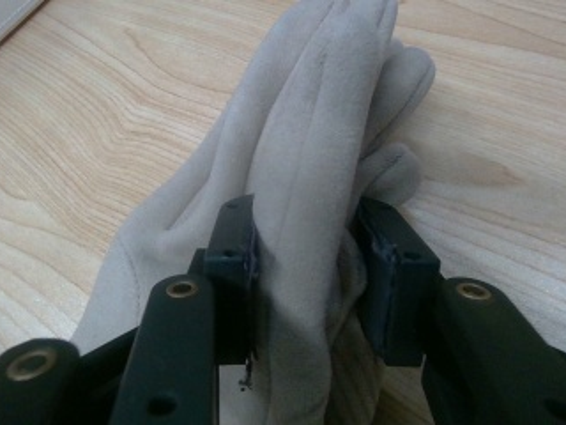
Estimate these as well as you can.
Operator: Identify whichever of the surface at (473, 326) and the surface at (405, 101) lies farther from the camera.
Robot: surface at (405, 101)
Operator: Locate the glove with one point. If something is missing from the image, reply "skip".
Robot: (315, 107)
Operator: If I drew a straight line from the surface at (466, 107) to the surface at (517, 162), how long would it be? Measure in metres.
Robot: 0.026
